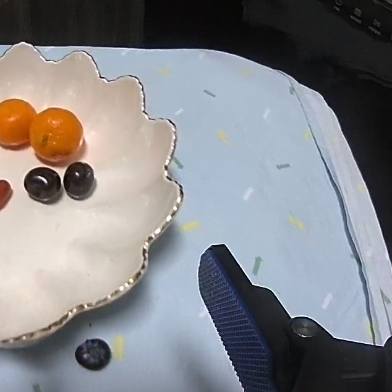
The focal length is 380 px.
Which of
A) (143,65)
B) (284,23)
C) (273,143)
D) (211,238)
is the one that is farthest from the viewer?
(284,23)

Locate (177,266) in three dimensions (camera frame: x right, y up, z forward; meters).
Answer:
(-0.013, -0.053, 0.284)

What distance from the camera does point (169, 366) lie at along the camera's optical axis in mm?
236

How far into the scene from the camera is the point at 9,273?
244 millimetres

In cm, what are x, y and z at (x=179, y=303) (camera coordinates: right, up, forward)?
(-0.9, -7.6, 26.6)

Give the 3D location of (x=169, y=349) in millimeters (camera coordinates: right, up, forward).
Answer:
(-12, -103, 244)

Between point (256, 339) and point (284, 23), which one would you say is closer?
point (256, 339)

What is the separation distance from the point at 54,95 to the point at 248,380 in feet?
1.027

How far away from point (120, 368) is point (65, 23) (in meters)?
0.596

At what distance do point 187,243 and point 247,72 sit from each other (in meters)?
0.246

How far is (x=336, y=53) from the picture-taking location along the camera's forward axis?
0.455m

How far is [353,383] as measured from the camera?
76mm

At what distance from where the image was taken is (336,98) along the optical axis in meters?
0.496

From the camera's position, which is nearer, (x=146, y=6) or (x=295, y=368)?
(x=295, y=368)

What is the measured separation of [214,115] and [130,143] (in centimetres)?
12.4

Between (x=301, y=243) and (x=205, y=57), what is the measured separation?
269 millimetres

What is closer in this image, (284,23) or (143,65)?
(143,65)

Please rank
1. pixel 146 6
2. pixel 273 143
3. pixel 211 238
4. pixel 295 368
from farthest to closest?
pixel 146 6, pixel 273 143, pixel 211 238, pixel 295 368

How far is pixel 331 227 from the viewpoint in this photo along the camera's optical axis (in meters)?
0.327

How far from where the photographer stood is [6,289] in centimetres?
23.6

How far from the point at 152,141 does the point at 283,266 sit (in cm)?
14.4

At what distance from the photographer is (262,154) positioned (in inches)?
14.58

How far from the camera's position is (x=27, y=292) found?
23.8 cm
